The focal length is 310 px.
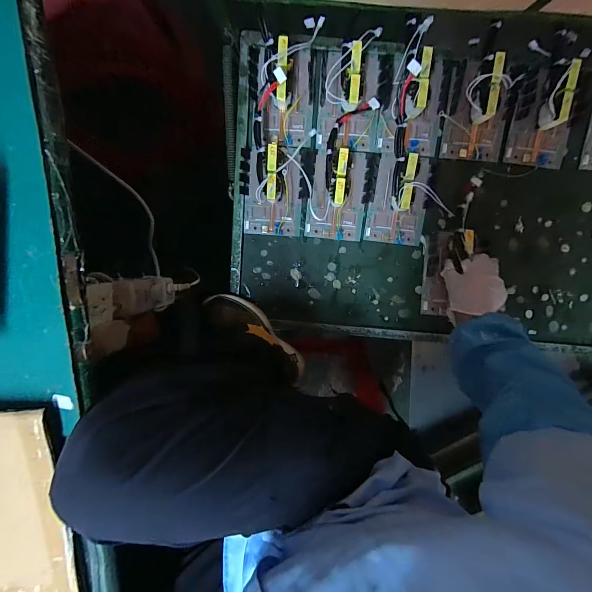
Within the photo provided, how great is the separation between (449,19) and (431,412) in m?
1.058

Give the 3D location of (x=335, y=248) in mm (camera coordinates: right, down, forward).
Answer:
(80, -95, 624)

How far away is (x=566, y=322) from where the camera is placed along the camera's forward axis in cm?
62.9

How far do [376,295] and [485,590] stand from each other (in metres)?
0.511

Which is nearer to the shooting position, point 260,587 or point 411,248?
point 260,587

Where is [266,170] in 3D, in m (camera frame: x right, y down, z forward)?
(-0.053, -0.225, 0.554)

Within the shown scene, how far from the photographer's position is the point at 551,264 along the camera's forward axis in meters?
0.619

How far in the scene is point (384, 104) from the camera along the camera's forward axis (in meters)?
0.583

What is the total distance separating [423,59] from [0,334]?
68.9 cm

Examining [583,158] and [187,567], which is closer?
[187,567]

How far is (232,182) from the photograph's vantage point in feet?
1.977

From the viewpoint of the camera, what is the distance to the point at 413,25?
0.517 m

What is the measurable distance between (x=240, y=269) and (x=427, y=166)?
1.364 ft

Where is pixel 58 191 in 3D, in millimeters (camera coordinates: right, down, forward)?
(-203, -89, 264)

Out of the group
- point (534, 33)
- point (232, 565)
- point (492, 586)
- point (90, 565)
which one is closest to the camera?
point (492, 586)

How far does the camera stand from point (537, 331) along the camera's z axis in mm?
634

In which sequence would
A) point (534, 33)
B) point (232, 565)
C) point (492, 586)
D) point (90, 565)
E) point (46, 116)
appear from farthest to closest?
point (534, 33) → point (232, 565) → point (90, 565) → point (46, 116) → point (492, 586)

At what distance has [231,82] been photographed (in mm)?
581

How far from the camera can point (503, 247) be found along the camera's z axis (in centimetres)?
60.9

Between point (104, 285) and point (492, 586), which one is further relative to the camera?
point (104, 285)

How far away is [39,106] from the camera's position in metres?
0.250

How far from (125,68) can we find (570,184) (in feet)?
2.835

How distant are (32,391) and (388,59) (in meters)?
0.718
